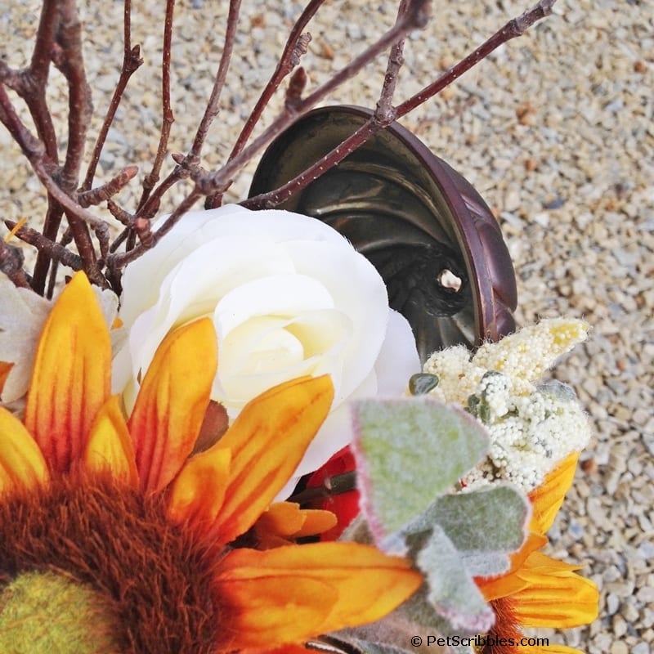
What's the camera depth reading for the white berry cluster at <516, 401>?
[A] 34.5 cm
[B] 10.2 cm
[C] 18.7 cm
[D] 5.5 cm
[A]

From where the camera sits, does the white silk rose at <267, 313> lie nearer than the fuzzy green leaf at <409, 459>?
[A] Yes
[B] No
[B]

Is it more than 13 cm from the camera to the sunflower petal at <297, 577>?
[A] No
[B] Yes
[B]

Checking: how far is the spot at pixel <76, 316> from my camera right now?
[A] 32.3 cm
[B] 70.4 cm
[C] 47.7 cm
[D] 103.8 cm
[A]

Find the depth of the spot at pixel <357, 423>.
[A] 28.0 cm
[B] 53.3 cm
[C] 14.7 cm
[A]

